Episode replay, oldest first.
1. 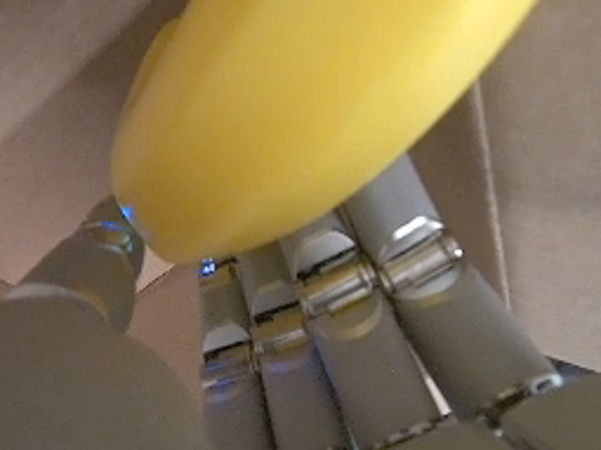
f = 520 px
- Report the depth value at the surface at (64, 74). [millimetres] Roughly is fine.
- 201 millimeters.
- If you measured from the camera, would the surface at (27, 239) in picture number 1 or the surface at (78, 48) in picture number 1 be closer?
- The surface at (78, 48) in picture number 1.
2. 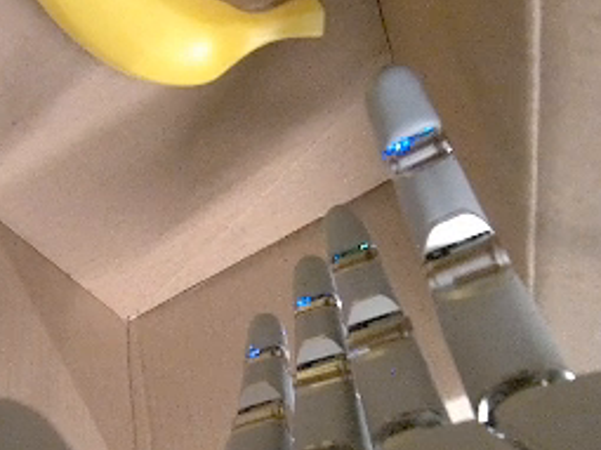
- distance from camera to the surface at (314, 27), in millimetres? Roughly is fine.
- 230 millimeters.
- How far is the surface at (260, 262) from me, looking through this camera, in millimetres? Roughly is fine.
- 328 millimeters.
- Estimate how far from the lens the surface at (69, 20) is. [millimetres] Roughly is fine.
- 184 millimeters.
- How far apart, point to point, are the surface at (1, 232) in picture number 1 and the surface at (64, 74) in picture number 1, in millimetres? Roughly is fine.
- 85 millimeters.
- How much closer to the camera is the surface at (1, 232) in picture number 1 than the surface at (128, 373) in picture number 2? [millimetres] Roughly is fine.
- 84 millimeters.
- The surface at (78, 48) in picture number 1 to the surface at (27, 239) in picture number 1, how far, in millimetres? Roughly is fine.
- 99 millimeters.
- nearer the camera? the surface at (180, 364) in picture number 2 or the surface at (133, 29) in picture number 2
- The surface at (133, 29) in picture number 2.
